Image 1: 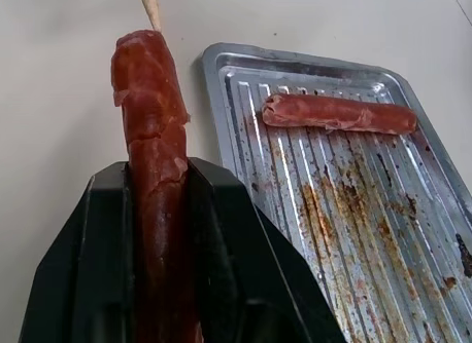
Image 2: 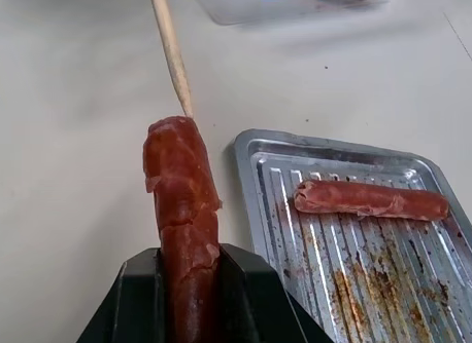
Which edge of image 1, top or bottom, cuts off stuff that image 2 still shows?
Top

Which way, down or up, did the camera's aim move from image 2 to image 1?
Down

